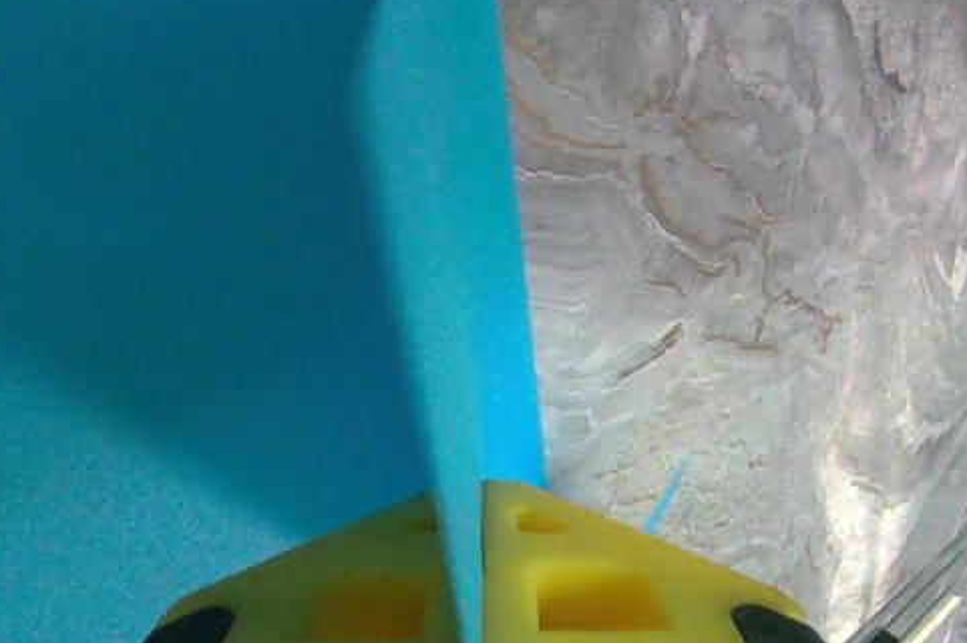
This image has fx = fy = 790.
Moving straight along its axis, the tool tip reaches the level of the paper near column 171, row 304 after 1.4 centimetres.
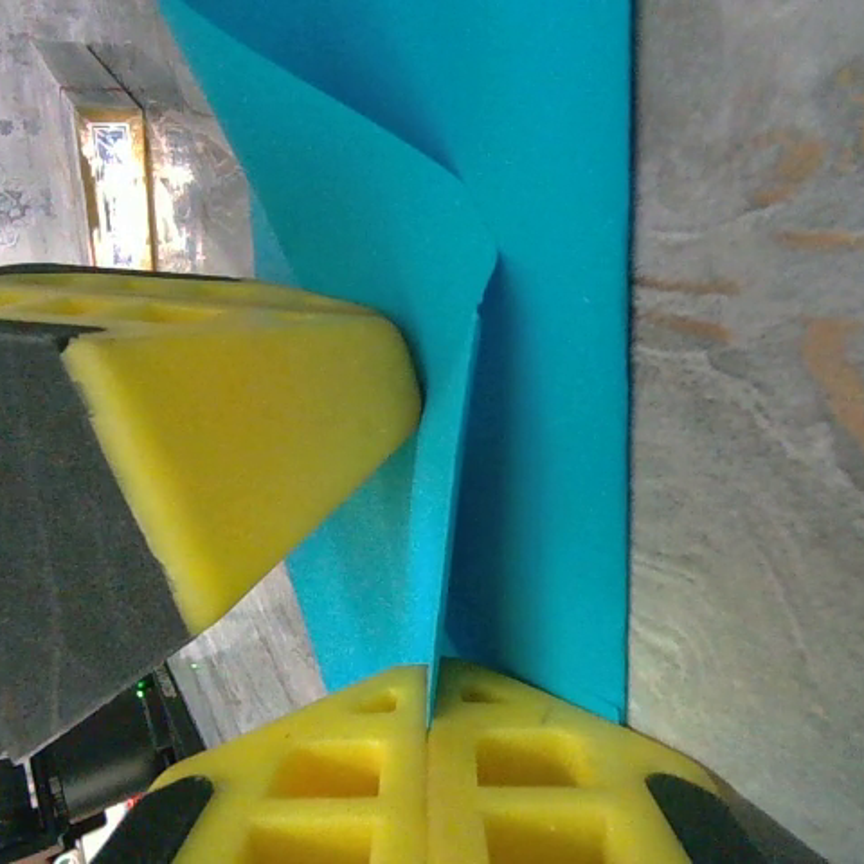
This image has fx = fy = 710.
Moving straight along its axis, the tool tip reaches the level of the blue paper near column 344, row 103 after 2.7 centimetres.
